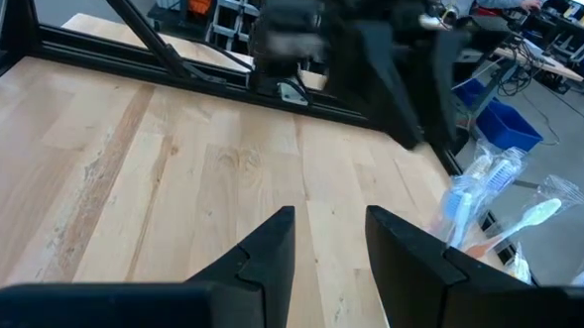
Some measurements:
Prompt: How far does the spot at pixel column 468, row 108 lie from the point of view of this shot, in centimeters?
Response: about 282.0 centimeters

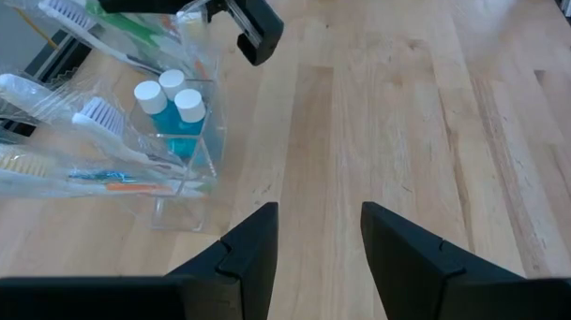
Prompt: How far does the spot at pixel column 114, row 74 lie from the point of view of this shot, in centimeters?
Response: about 40.3 centimeters

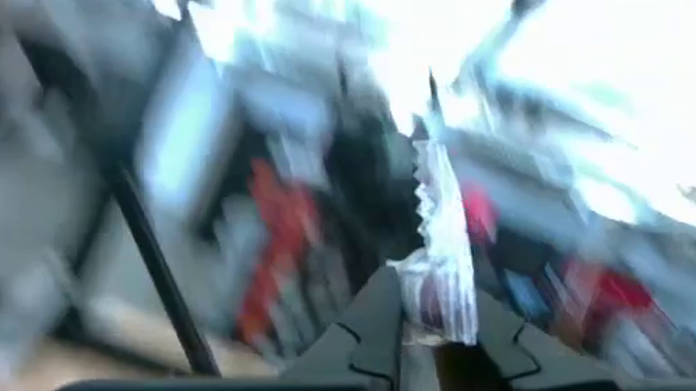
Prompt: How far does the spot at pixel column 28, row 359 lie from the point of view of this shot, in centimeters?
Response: about 54.9 centimeters

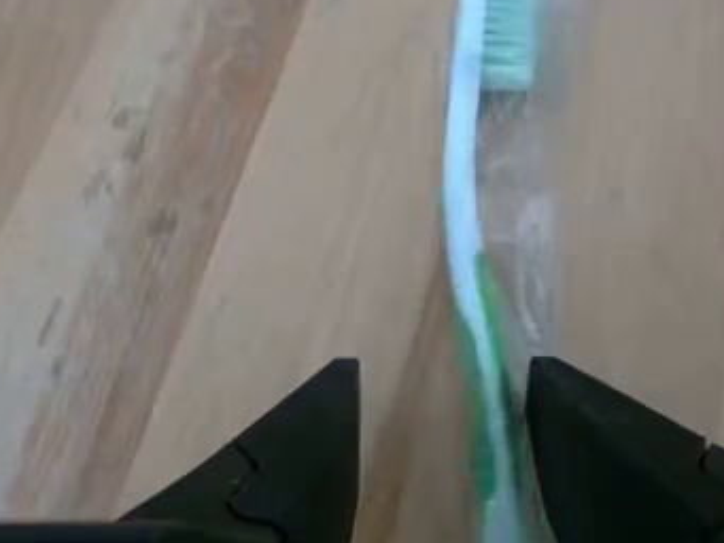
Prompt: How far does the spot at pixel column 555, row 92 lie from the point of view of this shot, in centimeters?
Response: about 13.3 centimeters

